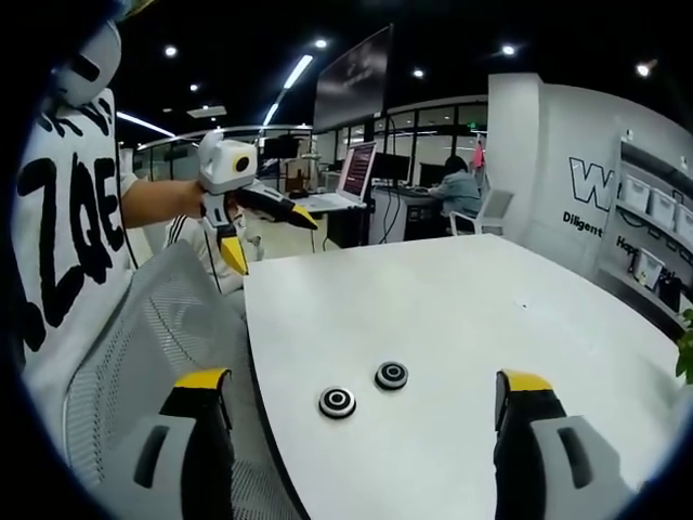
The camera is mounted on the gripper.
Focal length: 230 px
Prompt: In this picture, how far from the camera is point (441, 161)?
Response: 3481 mm

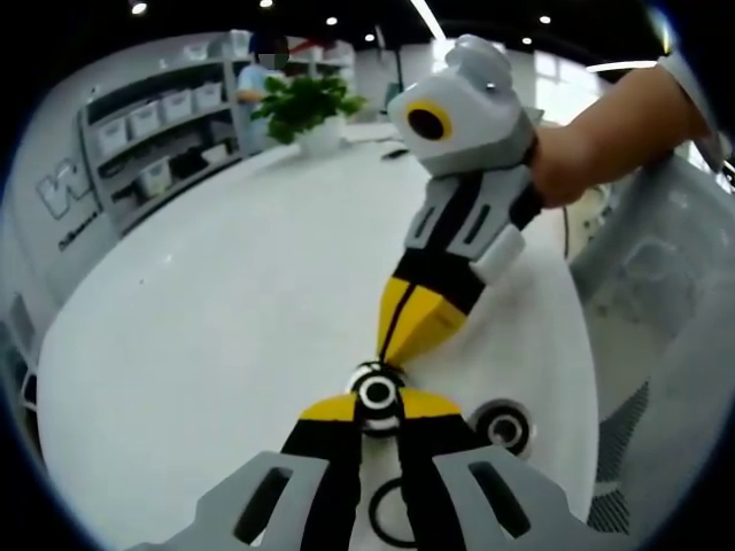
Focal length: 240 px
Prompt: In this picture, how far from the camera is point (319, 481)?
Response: 49 mm

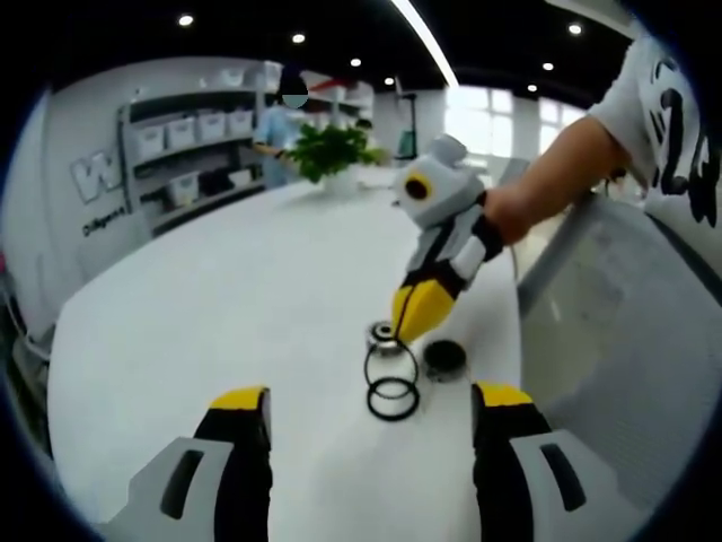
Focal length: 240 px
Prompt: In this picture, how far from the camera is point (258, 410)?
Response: 82 mm

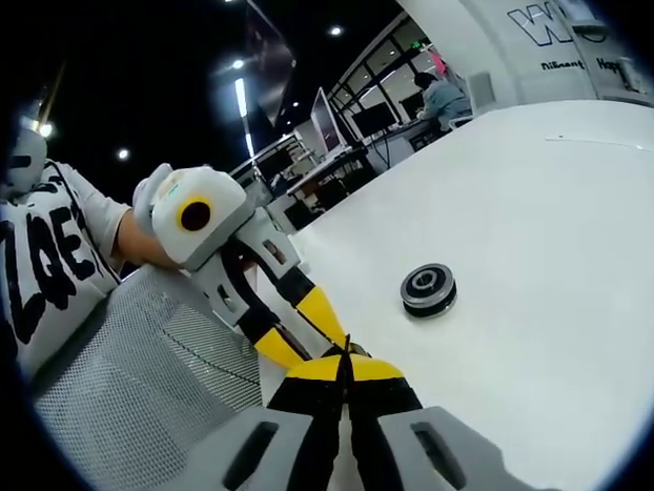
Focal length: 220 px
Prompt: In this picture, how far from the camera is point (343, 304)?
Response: 223 mm

